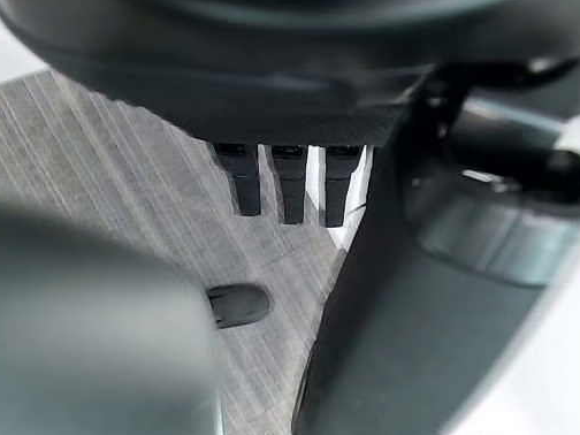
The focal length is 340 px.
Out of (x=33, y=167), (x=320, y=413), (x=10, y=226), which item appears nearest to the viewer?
(x=320, y=413)

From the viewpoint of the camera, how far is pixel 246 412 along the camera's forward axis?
54.9cm

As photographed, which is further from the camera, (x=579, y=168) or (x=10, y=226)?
(x=10, y=226)

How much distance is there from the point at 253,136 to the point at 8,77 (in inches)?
25.54

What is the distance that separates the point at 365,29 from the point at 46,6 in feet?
0.143

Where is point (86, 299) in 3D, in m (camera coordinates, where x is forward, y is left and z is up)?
(0.098, 0.056, -0.023)

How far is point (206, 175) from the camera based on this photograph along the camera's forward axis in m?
0.618

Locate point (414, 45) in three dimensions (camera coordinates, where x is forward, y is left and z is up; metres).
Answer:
(0.046, -0.017, 0.023)

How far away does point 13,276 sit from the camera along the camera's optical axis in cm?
8.5

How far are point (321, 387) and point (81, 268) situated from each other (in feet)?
0.307

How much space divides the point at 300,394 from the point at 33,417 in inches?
1.96

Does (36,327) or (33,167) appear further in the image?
(33,167)

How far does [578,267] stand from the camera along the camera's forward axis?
23.3 cm

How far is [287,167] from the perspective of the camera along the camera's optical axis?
5.05 inches

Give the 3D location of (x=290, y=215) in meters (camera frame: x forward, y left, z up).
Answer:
(0.158, -0.001, 0.001)

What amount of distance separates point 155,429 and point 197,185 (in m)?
0.555

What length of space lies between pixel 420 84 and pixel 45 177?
2.144ft

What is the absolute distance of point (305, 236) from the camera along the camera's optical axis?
63.1cm

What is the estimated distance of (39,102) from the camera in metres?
0.587

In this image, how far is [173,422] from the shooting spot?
8.3 cm

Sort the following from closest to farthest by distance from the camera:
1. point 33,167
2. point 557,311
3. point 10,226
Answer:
1. point 10,226
2. point 557,311
3. point 33,167

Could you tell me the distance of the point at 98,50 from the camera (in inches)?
2.16

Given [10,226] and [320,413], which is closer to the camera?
[320,413]
